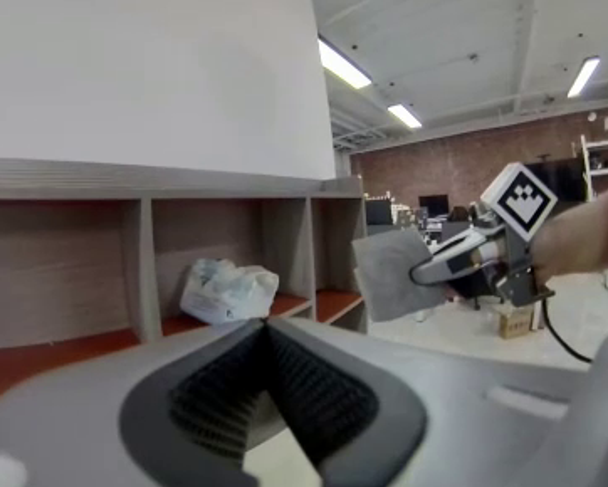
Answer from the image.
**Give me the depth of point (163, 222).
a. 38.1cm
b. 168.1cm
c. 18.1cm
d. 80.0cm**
a

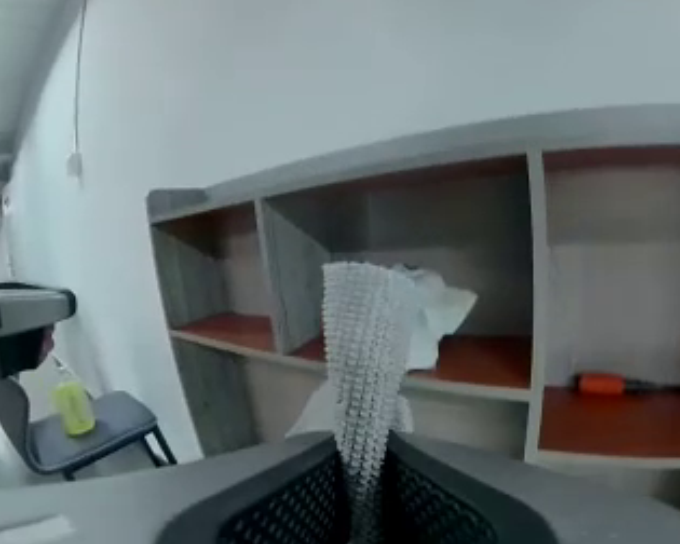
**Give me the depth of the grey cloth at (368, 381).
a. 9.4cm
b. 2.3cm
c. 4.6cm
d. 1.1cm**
a

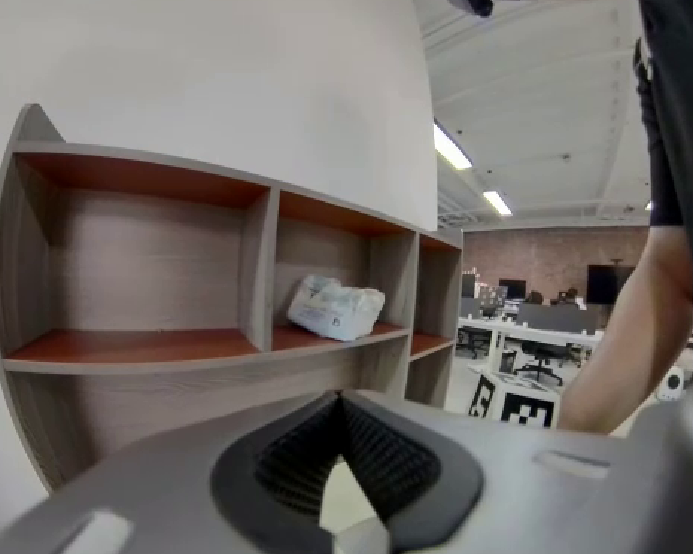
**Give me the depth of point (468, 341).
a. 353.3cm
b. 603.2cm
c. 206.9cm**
a

